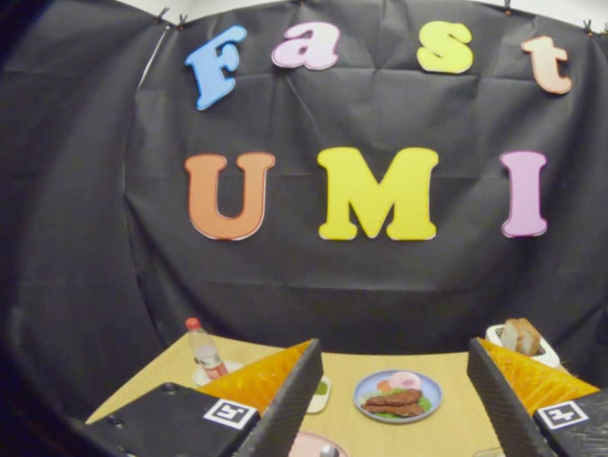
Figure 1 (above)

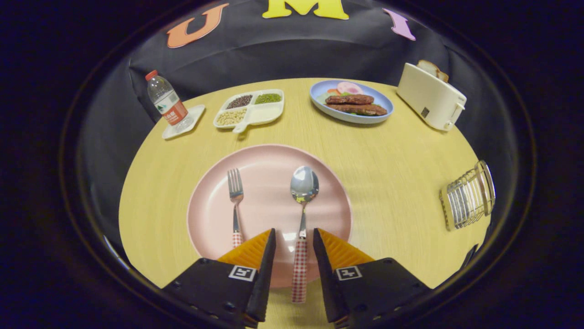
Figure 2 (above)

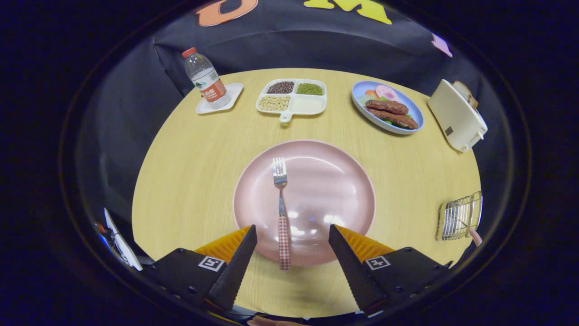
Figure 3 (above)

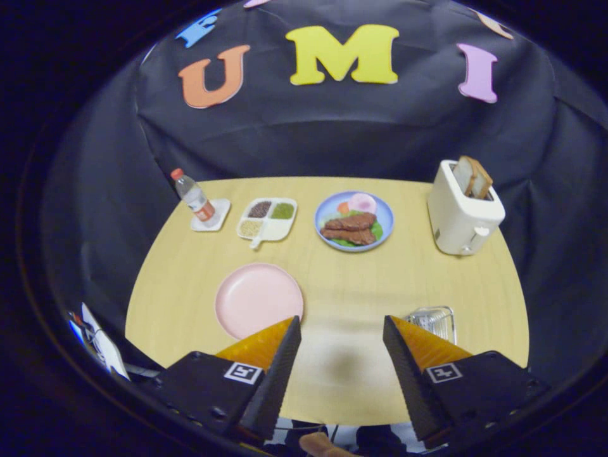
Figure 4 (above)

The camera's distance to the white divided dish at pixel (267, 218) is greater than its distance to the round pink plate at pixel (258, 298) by 14.7 cm.
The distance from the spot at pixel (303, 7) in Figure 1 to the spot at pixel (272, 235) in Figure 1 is 100.3 cm.
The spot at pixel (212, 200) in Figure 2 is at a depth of 17.7 cm.
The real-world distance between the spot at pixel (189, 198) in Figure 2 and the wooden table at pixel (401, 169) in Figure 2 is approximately 36.2 cm.
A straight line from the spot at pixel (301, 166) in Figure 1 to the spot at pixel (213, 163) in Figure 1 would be 31.9 cm long.
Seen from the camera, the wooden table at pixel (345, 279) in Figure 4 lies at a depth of 41.8 cm.
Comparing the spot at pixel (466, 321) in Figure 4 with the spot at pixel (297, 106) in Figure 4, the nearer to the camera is the spot at pixel (466, 321) in Figure 4.
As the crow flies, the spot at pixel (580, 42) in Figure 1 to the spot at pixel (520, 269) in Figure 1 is 106.3 cm.
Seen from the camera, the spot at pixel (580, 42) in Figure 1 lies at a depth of 48.6 cm.
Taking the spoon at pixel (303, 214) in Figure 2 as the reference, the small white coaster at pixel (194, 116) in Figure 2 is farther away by 14.7 cm.
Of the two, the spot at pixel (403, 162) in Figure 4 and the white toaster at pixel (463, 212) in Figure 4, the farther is the spot at pixel (403, 162) in Figure 4.
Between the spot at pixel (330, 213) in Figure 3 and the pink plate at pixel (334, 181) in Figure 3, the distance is 5.7 cm.
